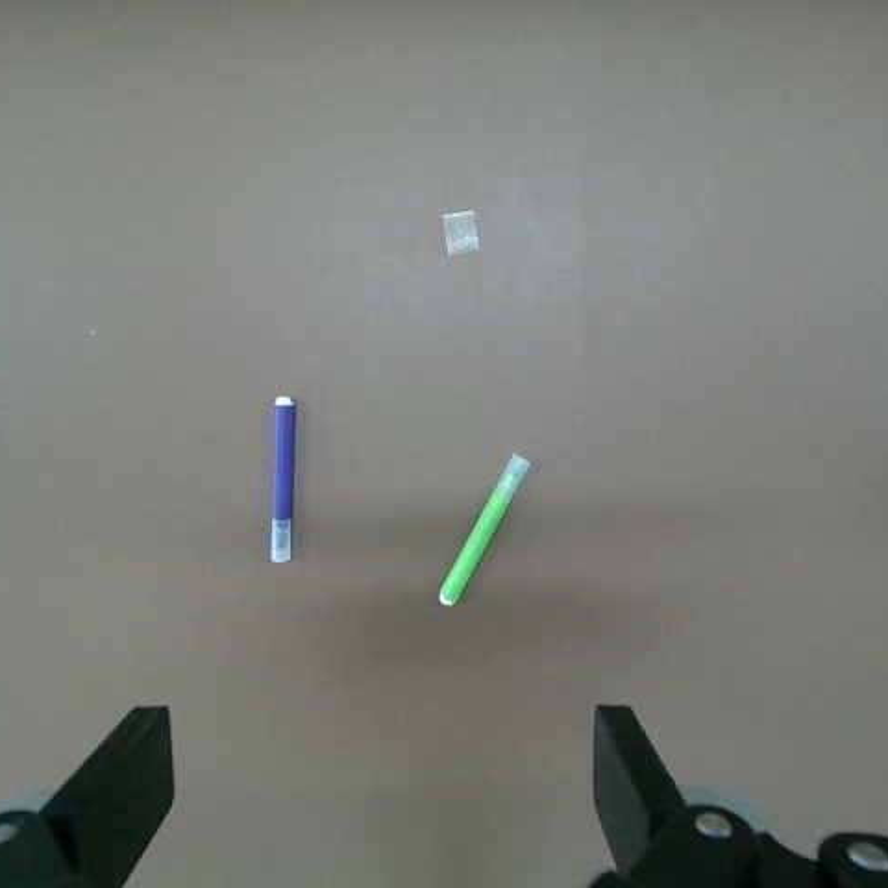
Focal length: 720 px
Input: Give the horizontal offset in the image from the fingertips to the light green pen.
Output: Right 6.5 centimetres.
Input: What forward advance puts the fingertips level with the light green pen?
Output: 39.7 centimetres.
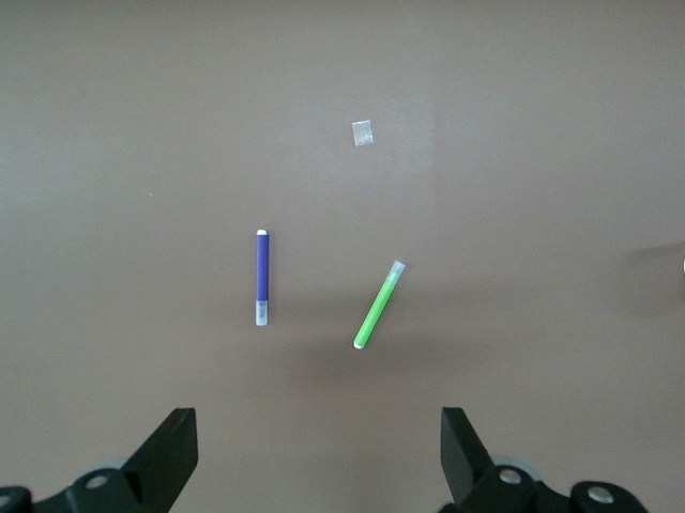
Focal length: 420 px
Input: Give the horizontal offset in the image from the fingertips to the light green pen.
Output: Right 6.8 centimetres.
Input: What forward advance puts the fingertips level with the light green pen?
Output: 39.6 centimetres.
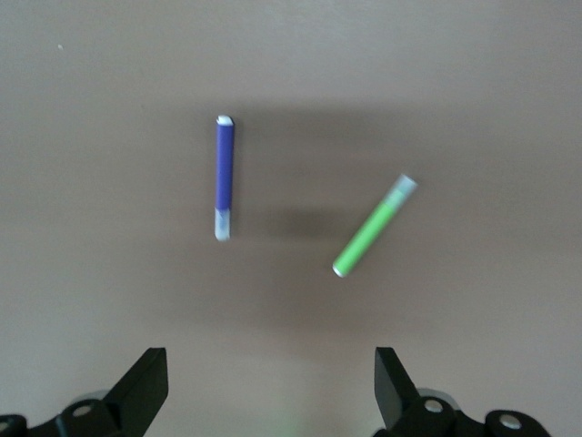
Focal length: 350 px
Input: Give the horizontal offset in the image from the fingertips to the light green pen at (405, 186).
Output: Right 12.3 centimetres.
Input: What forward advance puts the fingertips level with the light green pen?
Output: 20.1 centimetres.
